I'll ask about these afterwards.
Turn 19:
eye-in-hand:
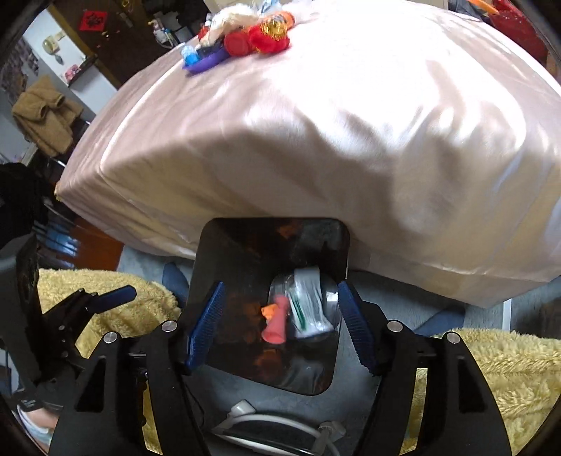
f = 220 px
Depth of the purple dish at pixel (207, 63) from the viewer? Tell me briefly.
16.8 cm from the camera.
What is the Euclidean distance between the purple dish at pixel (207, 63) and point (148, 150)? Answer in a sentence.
The distance is about 12.1 cm.
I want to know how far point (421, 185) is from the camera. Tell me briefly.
Maybe 10.1 cm.
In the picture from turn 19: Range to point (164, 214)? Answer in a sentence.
Its depth is about 25.2 cm.
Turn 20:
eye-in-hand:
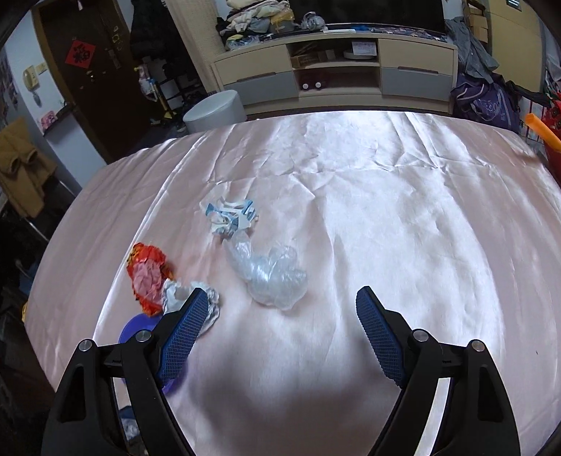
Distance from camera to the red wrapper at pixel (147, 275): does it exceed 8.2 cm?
Yes.
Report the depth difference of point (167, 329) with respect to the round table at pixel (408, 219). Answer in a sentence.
I'd say -9.6 cm.
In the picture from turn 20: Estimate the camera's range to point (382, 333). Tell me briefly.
Close to 8.0 cm.
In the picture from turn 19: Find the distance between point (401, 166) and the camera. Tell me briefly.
Close to 9.4 cm.
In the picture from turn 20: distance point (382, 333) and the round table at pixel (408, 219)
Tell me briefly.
Best guess: 12.6 cm.
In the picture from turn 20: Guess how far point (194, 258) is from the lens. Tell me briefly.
20.1 cm or so.
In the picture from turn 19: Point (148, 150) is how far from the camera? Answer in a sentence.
Point (148, 150) sits about 14.1 cm away.
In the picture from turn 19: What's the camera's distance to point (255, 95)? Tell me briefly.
11.3 cm.
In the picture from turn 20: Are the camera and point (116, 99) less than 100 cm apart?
No.
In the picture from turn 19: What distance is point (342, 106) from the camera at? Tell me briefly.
Somewhere near 8.8 cm.
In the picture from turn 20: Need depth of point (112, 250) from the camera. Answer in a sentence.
It's 24.4 cm away.
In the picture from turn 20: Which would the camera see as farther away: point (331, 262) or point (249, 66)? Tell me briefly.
Point (249, 66).
